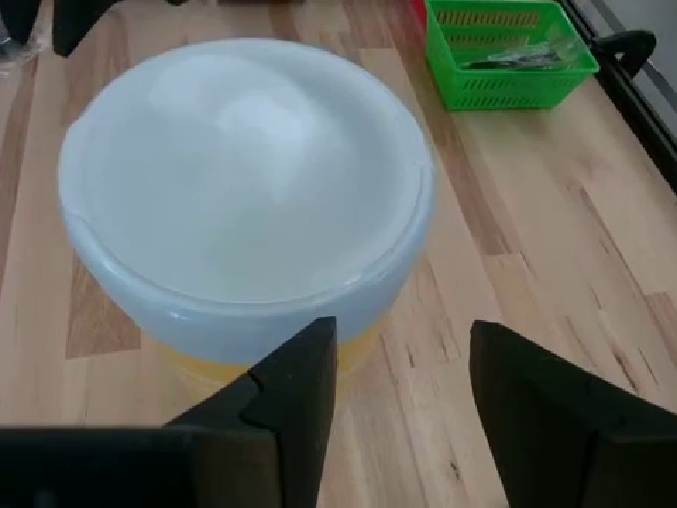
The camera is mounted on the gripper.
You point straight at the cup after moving 4.2cm to the left and 3.1cm up.
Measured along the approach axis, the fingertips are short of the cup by 3.2cm.
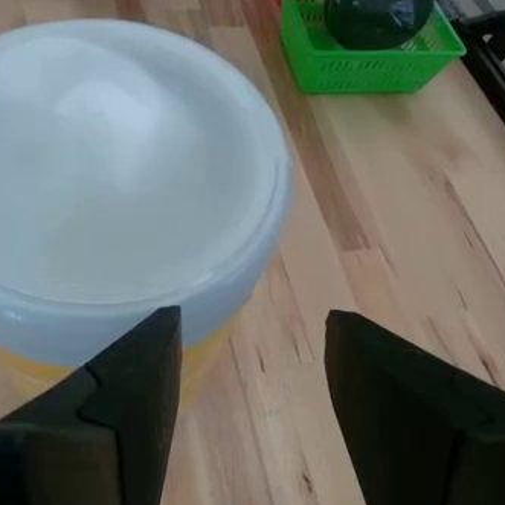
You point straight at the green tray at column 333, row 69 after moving 10.1cm to the right and 4.4cm up.
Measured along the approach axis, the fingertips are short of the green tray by 37.1cm.
